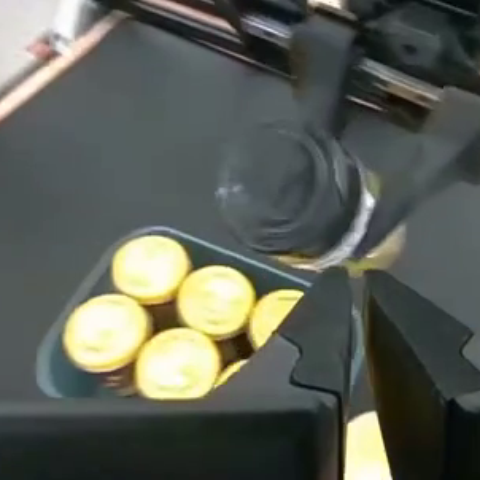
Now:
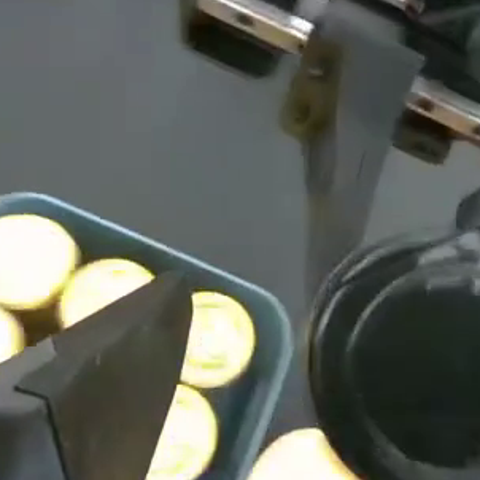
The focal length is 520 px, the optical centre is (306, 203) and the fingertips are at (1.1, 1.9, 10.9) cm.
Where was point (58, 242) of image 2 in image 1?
[175, 252]
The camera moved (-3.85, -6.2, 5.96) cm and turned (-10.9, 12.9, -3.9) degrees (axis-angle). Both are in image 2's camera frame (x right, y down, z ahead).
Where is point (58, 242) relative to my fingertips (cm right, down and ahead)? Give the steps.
Match in image 1: (175, 252)
Lens distortion: small
Without the rotation = (175, 252) rotated by (10.9, -12.9, 3.9) degrees = (40, 138)
Shift in y = 138 − 242 = -104 px
Pixels from centre = 138 − 203 = -65 px
Depth = (focal length × move down − pixels from centre × move ahead) / shift = (520 × (-6.2) − (-65) × 5.96) / (-104) = (-3224 − (-387.4)) / (-104) = -2836.6 / (-104) = 27.3 cm
Right of the camera = (x − centre x) × depth / focal length = (58 − 306) × 27.3 / 520 = -13.0 cm
Down from the camera = (y − centre y) × depth / focal length = (242 − 203) × 27.3 / 520 = 2.0 cm
From the fingertips = (right, down, depth) − fingertips = (-13.0, 2.0, 27.3) − (1.1, 1.9, 10.9) = (-14.1, 0.1, 16.4) cm
Between the fingers? no
